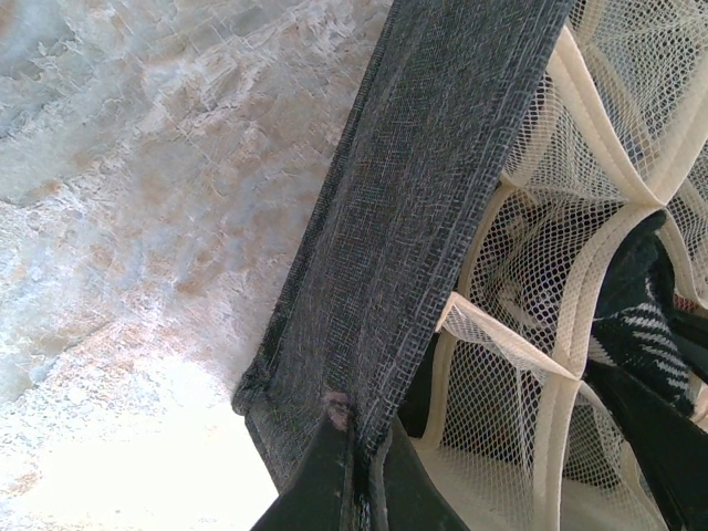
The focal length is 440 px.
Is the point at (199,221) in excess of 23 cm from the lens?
No
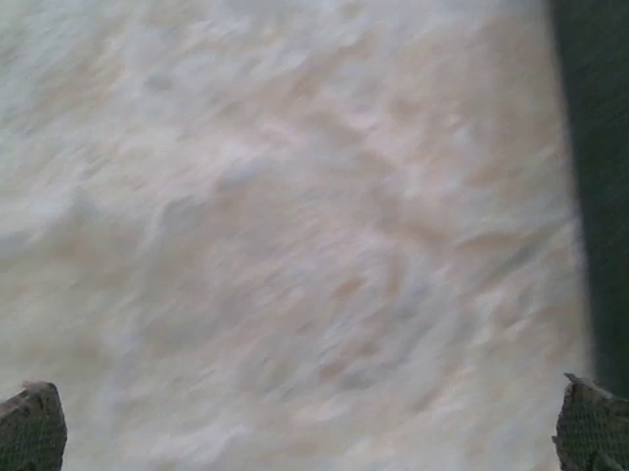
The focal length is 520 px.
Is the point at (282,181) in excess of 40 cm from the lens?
No
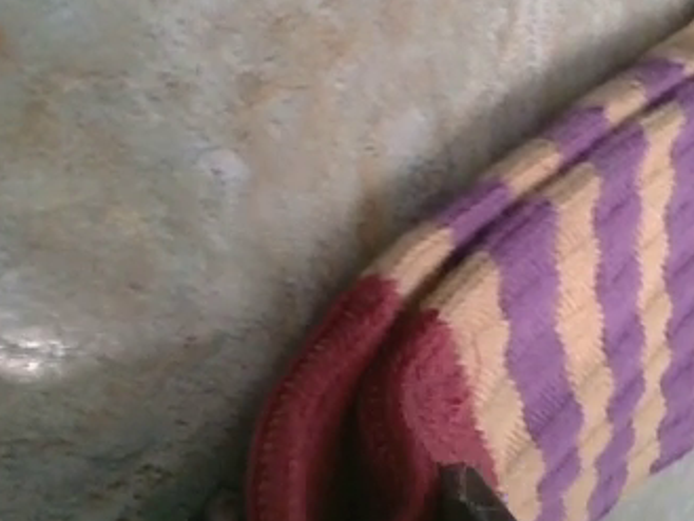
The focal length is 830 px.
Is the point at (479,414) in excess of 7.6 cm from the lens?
Yes
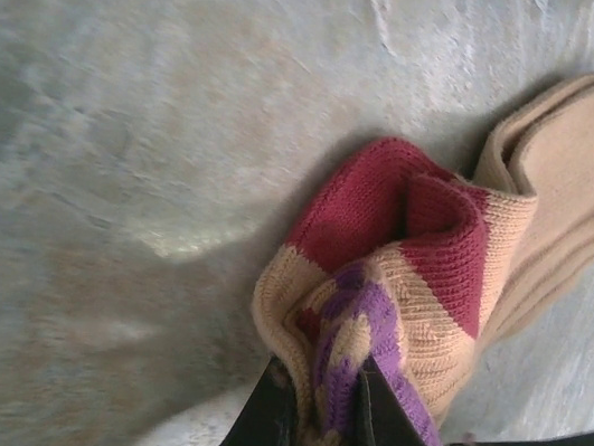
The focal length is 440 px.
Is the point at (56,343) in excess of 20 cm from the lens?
No
